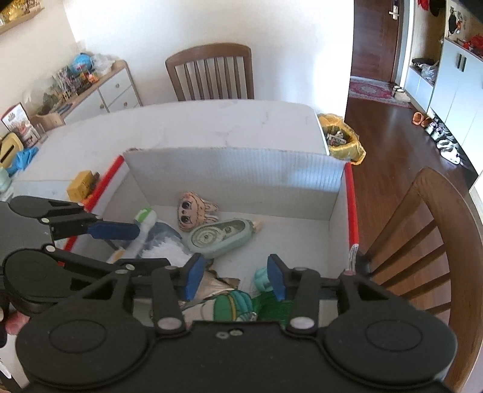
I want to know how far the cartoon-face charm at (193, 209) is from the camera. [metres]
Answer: approx. 0.288 m
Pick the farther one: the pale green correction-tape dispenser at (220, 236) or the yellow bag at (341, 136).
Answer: the yellow bag
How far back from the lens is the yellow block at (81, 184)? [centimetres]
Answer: approx. 36.1 cm
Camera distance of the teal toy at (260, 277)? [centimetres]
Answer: approx. 24.0 cm
